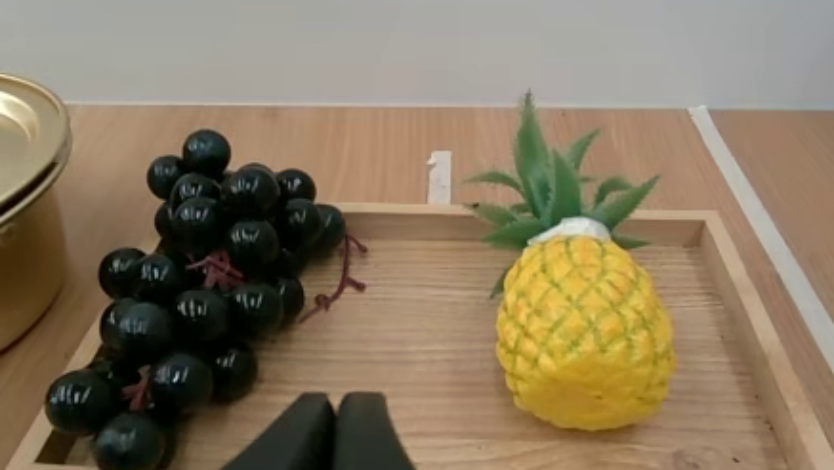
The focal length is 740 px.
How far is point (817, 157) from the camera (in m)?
0.423
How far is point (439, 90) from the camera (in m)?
0.476
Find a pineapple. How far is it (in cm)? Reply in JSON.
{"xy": [584, 331], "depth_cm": 22.5}
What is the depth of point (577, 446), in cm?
25.3
